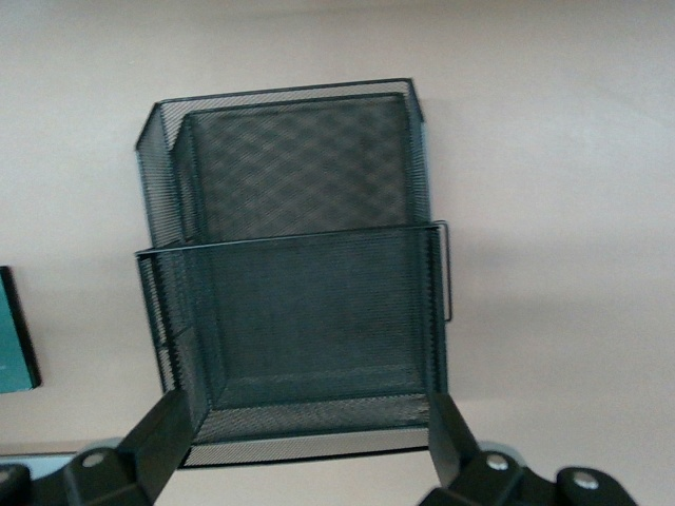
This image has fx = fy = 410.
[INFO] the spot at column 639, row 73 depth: 447 millimeters
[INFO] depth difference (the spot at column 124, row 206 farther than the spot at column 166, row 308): 114 millimeters
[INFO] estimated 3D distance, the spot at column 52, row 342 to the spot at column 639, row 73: 757 millimeters
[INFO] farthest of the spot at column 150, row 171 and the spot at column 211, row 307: The spot at column 211, row 307
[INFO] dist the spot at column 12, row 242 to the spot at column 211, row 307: 251 millimeters
